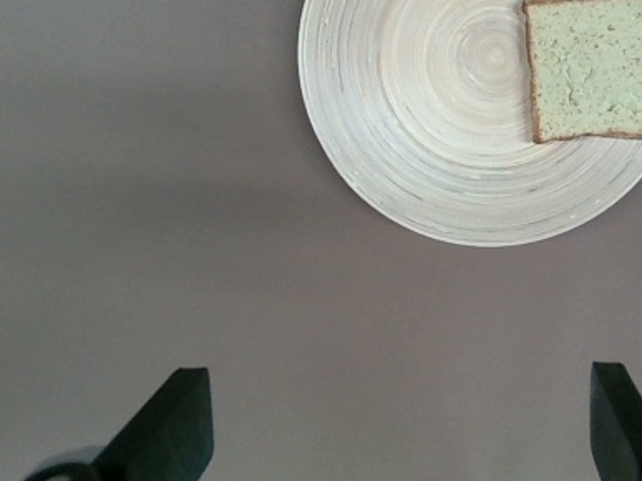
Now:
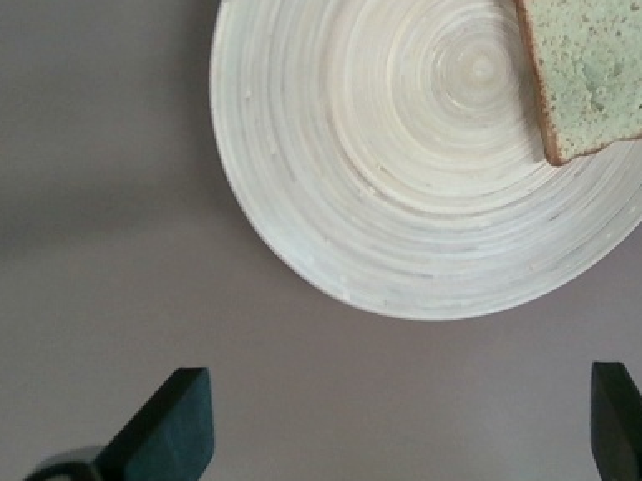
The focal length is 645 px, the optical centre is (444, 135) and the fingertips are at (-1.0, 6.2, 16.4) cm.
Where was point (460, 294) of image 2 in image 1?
[440, 221]
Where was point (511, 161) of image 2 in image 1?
[507, 135]
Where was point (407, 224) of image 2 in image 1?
[414, 155]
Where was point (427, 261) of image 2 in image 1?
[421, 187]
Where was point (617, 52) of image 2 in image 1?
[594, 60]
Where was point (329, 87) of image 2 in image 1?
[382, 37]
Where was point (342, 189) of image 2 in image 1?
[374, 111]
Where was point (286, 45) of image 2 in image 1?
out of view
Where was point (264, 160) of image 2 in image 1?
[326, 68]
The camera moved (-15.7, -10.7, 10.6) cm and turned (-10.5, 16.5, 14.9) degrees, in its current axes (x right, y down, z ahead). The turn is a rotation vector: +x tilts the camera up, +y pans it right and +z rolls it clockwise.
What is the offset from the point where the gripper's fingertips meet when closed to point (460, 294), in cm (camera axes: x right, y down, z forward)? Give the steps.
In image 1: (440, 221)
Lens distortion: small
Without the rotation = (440, 221) rotated by (10.5, -16.5, -14.9) degrees = (259, 127)
Shift in x = 259 - 460 = -201 px
Pixels from centre = 259 - 444 = -185 px
Depth = (focal length * move right - pixels from centre * move ahead) / shift = (645 * (-15.7) - (-185) * 10.6) / (-201) = (-10126.5 - (-1961)) / (-201) = -8165.5 / (-201) = 40.6 cm
Right of the camera = (x - centre x) * depth / focal length = (460 - 444) * 40.6 / 645 = 1.0 cm
Down from the camera = (y - centre y) * depth / focal length = (294 - 135) * 40.6 / 645 = 10.0 cm
From the fingertips = (right, down, depth) - fingertips = (1.0, 10.0, 40.6) - (-1.0, 6.2, 16.4) = (2.0, 3.8, 24.2) cm
Between the fingers? no
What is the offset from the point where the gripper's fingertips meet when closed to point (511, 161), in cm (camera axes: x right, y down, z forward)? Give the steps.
In image 1: (507, 135)
Lens distortion: small
Without the rotation = (507, 135) rotated by (10.5, -16.5, -14.9) degrees = (303, 23)
Shift in x = 303 - 511 = -208 px
Pixels from centre = 303 - 444 = -141 px
Depth = (focal length * move right - pixels from centre * move ahead) / shift = (645 * (-15.7) - (-141) * 10.6) / (-208) = (-10126.5 - (-1494.6)) / (-208) = -8631.9 / (-208) = 41.5 cm
Right of the camera = (x - centre x) * depth / focal length = (511 - 444) * 41.5 / 645 = 4.3 cm
Down from the camera = (y - centre y) * depth / focal length = (161 - 135) * 41.5 / 645 = 1.7 cm
From the fingertips = (right, down, depth) - fingertips = (4.3, 1.7, 41.5) - (-1.0, 6.2, 16.4) = (5.3, -4.5, 25.1) cm
Between the fingers? no
